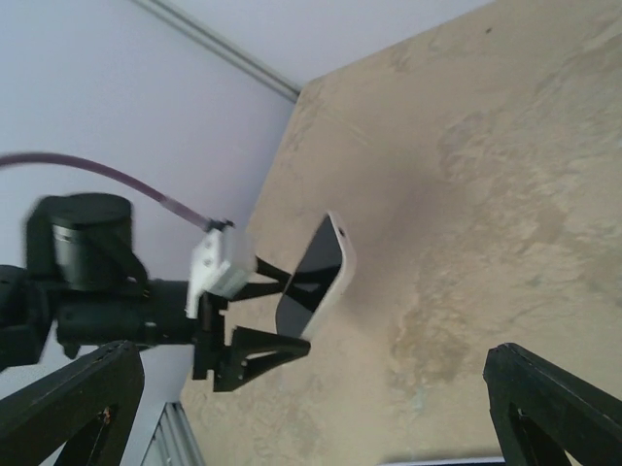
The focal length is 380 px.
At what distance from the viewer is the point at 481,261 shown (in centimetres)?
32.6

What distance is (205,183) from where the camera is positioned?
0.783 metres

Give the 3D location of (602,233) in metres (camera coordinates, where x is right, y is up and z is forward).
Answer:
(0.200, -0.002, 0.259)

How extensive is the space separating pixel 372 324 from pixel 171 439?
0.547m

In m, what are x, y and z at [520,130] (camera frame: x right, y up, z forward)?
(0.189, 0.091, 0.341)

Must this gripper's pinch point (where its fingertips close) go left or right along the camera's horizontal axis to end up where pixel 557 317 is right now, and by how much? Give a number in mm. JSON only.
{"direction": "right", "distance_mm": 171}

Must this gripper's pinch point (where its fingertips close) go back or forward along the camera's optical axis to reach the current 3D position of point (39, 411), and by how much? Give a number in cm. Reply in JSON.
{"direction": "back", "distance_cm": 3.4}

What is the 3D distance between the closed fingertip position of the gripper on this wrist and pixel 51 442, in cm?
5.5

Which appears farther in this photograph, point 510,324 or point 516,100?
point 516,100

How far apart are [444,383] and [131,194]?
637mm

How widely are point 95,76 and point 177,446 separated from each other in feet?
2.236

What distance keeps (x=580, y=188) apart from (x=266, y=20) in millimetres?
554

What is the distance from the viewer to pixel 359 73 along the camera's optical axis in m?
0.630

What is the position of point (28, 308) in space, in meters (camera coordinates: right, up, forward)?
(-0.209, -0.057, 0.279)

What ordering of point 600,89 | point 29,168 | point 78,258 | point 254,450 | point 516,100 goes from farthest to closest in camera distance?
point 29,168, point 254,450, point 516,100, point 600,89, point 78,258

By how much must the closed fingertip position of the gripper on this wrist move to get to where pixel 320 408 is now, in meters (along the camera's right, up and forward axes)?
(0.009, -0.164, 0.327)

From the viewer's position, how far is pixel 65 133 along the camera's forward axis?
0.655 m

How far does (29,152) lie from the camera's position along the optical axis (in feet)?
2.077

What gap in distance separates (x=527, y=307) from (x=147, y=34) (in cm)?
75.0

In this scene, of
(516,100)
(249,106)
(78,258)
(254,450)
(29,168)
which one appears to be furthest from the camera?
(249,106)

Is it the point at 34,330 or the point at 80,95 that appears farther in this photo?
the point at 80,95

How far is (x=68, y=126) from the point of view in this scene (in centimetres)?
65.5

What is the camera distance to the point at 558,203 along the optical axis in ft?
0.951

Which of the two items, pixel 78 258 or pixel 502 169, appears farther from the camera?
pixel 502 169

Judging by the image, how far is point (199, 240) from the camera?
2.594ft

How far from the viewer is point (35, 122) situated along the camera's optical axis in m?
0.632

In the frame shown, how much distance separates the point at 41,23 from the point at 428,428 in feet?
2.627
